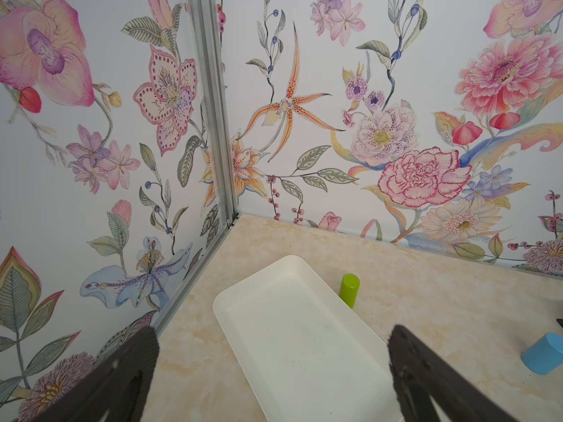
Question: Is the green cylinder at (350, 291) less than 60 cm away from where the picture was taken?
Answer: Yep

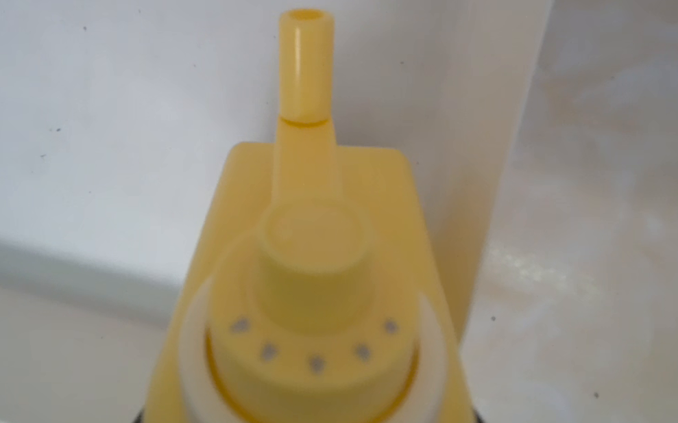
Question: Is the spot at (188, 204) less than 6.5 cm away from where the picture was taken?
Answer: Nope

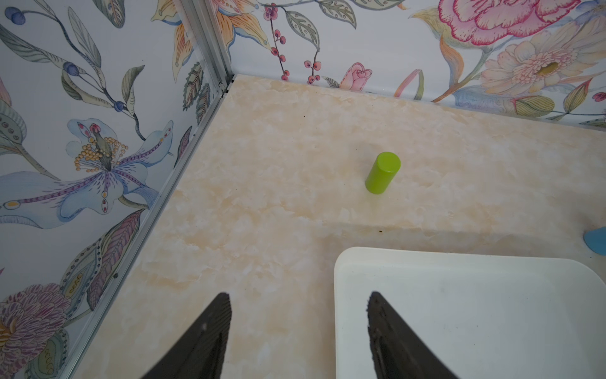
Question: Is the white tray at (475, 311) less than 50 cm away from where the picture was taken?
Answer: Yep

